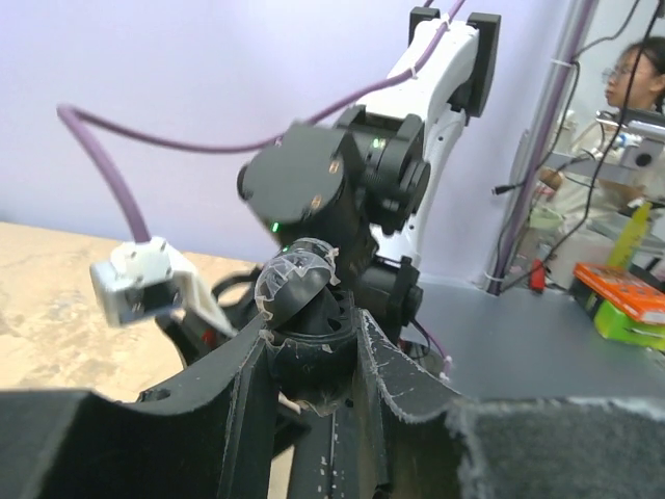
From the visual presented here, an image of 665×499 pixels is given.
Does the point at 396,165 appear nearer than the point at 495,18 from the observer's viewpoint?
Yes

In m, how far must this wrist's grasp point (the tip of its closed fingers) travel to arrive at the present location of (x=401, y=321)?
0.35

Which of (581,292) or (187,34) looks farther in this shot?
(581,292)

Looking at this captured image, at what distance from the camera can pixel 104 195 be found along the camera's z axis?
775mm

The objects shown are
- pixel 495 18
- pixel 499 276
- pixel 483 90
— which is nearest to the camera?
pixel 495 18

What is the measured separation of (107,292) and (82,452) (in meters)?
0.18

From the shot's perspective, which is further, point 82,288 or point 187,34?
point 187,34

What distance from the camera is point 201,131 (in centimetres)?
72.0

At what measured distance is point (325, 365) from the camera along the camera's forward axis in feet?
0.34

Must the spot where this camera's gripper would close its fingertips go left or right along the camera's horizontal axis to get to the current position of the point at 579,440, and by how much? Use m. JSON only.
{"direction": "right", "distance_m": 0.027}

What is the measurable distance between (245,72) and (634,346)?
2.637 feet

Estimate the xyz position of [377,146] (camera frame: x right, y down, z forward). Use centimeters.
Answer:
(2.7, -7.6, 28.7)

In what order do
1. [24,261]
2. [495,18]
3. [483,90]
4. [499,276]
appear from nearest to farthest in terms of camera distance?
[495,18]
[483,90]
[24,261]
[499,276]

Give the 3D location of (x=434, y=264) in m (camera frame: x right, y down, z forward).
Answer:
(0.190, 0.024, 0.804)

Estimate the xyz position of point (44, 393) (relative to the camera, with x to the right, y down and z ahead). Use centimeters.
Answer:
(-2.5, 1.2, 3.4)

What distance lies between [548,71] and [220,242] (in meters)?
0.65

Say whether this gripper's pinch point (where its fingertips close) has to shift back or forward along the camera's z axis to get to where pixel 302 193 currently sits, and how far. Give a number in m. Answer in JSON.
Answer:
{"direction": "forward", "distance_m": 0.058}

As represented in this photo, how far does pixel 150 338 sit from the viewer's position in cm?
51.5

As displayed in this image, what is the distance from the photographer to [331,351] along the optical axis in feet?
0.34

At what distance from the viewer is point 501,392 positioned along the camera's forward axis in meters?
0.52

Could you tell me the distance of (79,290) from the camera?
0.58 metres

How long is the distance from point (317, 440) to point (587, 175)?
645mm

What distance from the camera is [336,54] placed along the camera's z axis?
0.66m

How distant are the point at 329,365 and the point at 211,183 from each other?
707mm

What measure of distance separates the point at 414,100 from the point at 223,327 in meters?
0.23

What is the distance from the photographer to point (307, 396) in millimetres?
109

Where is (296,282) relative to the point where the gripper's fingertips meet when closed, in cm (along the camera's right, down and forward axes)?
(-0.3, -1.7, -4.2)
